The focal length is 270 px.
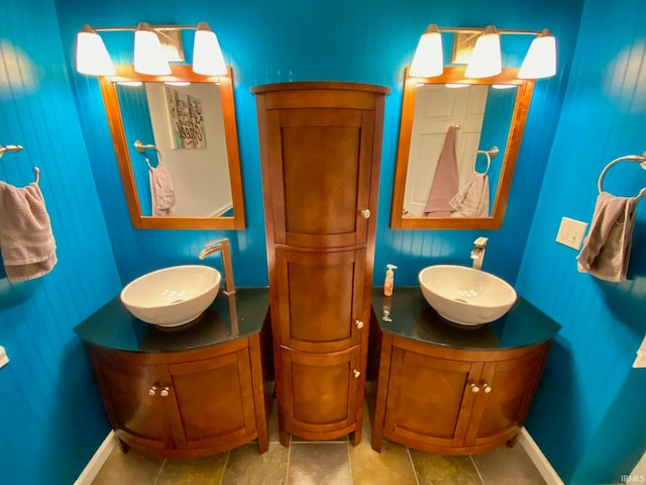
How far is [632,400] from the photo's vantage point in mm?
1106

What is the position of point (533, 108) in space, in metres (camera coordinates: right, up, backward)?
(1.07, 0.68, -1.38)

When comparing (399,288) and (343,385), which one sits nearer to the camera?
(343,385)

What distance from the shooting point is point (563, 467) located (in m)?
1.30

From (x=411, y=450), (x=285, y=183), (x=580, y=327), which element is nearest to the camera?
(x=285, y=183)

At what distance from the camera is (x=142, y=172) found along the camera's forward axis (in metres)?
1.47

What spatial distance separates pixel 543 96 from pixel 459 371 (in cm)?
140

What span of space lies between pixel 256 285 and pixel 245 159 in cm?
74

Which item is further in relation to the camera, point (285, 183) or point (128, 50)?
point (128, 50)

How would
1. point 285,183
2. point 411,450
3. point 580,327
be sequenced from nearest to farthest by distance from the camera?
point 285,183
point 580,327
point 411,450

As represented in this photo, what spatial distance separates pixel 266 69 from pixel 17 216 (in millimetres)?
1146

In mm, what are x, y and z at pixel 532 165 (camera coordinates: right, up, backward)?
(1127, 416, -1458)

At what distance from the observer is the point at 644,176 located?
98 centimetres

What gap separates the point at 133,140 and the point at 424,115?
151 cm

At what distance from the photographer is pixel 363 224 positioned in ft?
3.62

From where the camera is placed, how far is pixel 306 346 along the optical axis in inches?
49.6

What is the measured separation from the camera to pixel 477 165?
4.83 feet

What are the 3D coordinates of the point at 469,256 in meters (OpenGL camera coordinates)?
(0.89, -0.08, -1.64)

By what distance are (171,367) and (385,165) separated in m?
1.41

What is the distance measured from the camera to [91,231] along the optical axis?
4.65ft

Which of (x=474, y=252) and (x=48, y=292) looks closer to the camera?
(x=48, y=292)

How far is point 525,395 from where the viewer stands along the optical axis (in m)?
1.36

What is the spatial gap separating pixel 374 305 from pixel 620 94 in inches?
53.0
